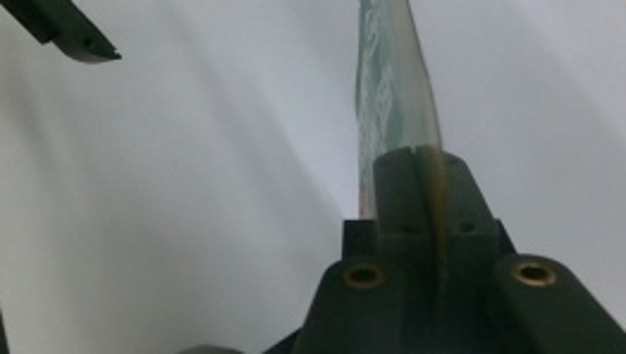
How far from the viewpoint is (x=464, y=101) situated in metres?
0.370

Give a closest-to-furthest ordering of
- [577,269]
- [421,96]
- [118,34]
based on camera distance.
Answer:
[421,96] < [577,269] < [118,34]

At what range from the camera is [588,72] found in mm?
370

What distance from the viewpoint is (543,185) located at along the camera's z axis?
1.122 feet

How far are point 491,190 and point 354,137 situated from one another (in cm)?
10.1

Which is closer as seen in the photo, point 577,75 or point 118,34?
point 577,75

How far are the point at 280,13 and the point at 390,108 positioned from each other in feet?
1.050

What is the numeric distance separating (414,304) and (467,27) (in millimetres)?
358

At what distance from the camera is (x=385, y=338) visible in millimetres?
60

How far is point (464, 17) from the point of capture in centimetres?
39.6

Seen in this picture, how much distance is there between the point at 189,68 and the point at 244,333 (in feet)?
0.651

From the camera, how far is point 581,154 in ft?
1.140

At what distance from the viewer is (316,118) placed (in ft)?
1.229

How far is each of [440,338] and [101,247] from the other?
31.6 centimetres

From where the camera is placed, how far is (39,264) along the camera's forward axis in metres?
0.354

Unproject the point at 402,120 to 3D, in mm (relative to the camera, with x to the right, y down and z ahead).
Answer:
(19, -12, 108)

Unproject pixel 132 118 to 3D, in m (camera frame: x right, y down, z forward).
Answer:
(-0.128, -0.042, 0.387)

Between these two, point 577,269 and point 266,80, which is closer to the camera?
point 577,269

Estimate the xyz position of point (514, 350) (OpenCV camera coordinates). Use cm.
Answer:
(2.5, 2.1, 6.2)

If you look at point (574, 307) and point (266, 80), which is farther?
point (266, 80)

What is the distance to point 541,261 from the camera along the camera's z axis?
0.072 metres

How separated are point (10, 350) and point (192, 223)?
127mm

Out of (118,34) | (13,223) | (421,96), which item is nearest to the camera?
(421,96)
